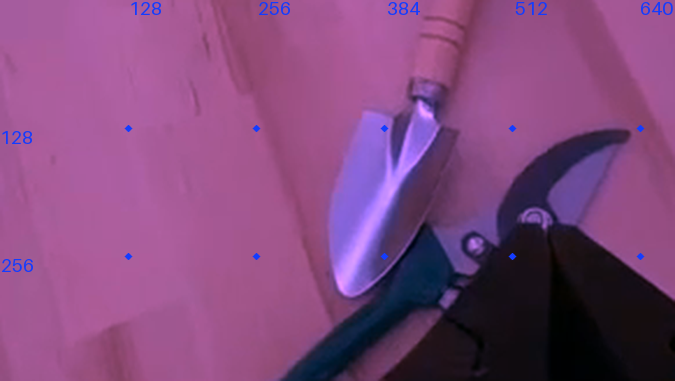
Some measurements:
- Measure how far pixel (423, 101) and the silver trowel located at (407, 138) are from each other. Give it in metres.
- Approx. 0.015 meters.
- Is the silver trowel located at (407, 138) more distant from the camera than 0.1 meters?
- Yes.
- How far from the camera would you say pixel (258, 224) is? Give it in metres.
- Approx. 0.293 meters.
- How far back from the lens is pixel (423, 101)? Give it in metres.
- Approx. 0.280 meters.
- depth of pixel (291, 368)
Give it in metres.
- Approx. 0.277 meters.
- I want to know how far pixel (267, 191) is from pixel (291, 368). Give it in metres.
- Approx. 0.065 meters.
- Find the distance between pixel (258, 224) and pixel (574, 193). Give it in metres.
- Approx. 0.118 meters.
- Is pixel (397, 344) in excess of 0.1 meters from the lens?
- Yes.
